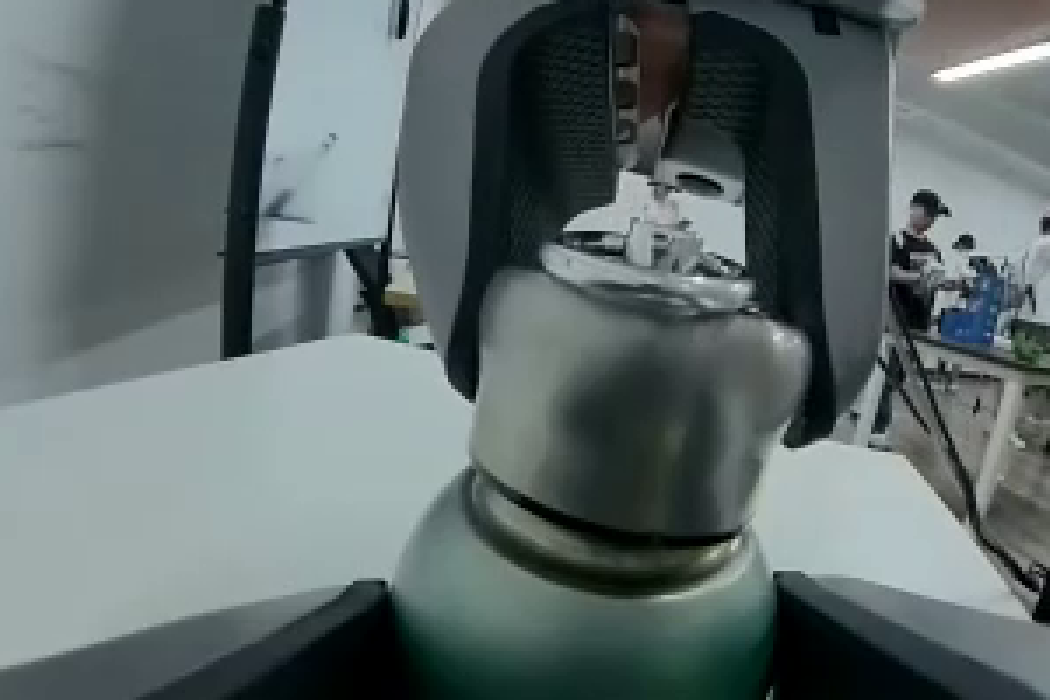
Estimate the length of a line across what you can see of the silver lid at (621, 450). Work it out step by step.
True span ≈ 3.8 cm
Opposite edges: (603, 535), (655, 299)
Span in pixels = √((655 - 603)² + (535 - 299)²) = 242 px
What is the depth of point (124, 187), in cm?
70.5
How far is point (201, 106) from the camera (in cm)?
88.5
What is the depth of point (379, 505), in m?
0.262
